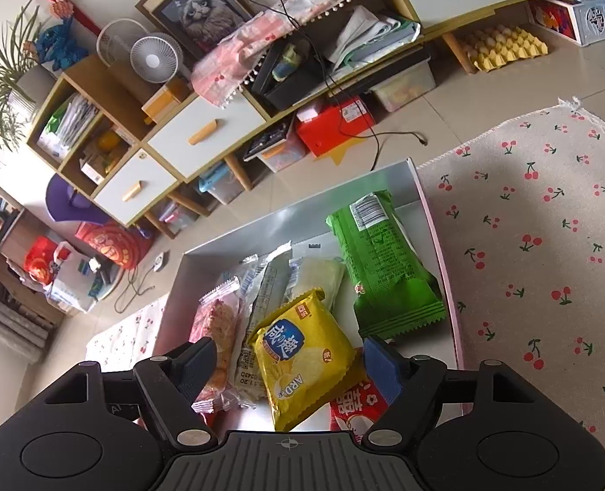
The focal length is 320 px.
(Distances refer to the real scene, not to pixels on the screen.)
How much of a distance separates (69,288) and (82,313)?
308 mm

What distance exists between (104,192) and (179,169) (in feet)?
1.15

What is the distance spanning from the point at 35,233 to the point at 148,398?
2.17 m

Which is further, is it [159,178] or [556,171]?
[159,178]

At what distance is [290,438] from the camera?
0.06m

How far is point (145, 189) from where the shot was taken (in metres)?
1.11

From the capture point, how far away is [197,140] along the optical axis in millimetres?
969

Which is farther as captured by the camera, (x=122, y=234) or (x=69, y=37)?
(x=122, y=234)

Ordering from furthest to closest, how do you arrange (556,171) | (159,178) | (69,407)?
(159,178), (556,171), (69,407)

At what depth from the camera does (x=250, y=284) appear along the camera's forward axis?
0.28 m

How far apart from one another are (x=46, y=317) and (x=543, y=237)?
9.005ft

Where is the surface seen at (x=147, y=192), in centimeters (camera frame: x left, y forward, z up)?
(58.1, 112.4, 20.5)

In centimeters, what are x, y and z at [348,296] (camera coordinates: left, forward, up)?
(-3.5, 24.3, -3.8)

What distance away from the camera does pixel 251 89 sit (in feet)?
2.85

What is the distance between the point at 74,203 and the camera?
1.16 meters

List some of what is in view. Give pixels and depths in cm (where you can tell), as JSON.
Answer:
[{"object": "grey open box", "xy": [290, 216], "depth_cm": 29.0}, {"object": "cherry-print cloth", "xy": [551, 259], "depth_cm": 16.6}, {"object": "red packet", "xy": [355, 408], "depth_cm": 15.4}, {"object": "green pack", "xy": [386, 264], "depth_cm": 19.1}, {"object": "pink snack bar", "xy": [218, 334]}, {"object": "yellow chip bag", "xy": [305, 358], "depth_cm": 15.3}]

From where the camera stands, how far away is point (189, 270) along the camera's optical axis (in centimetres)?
33.3

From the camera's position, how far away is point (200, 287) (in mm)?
337
